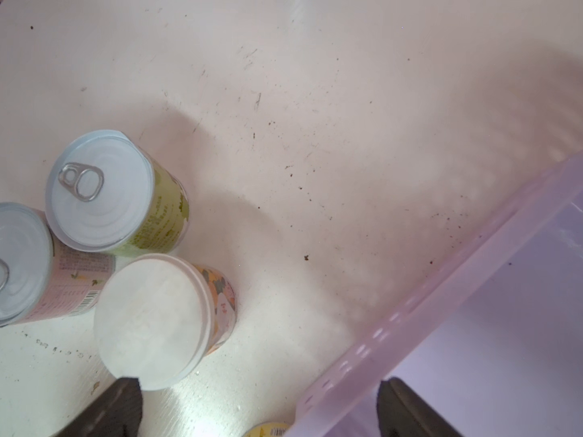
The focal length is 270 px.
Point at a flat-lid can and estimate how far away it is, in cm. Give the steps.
Position in the image: (153, 318)
Edges: (120, 270), (200, 361)
Apparent size = √((200 - 120)² + (361 - 270)²) = 121 px
True size ≈ 6.4 cm
Depth = focal length · true size / apparent size = 270 · 6.4 / 121 = 14.3 cm
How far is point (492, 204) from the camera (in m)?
0.202
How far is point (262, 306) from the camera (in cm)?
21.1
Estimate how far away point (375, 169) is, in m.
0.217
